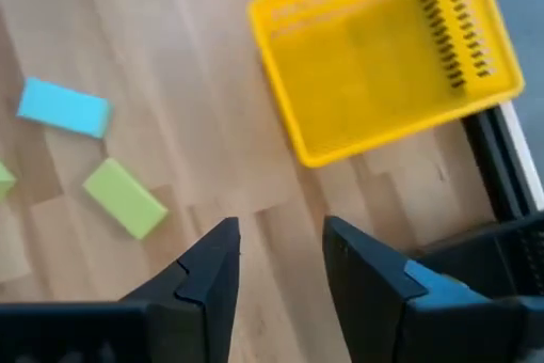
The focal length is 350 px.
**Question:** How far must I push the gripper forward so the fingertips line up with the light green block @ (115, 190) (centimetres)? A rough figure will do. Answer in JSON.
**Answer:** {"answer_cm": 14}

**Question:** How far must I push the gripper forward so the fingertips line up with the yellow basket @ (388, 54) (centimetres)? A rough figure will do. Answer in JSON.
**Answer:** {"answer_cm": 20}

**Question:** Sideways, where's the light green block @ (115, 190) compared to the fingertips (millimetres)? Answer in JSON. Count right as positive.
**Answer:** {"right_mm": -113}

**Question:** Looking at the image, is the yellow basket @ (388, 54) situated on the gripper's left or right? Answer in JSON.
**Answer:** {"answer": "right"}

